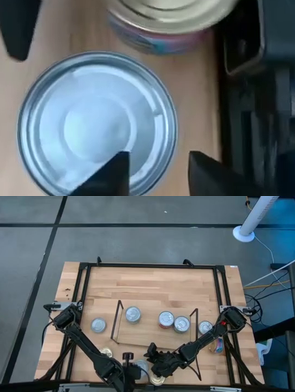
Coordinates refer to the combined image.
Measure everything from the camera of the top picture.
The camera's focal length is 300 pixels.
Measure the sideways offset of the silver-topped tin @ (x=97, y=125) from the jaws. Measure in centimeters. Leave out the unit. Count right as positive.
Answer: -2.4
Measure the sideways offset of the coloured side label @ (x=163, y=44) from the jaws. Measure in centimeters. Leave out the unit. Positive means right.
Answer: +1.1
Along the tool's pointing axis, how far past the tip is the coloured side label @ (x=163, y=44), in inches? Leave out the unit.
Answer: 2.9
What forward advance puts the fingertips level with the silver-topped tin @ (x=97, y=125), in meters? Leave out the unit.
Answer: 0.037
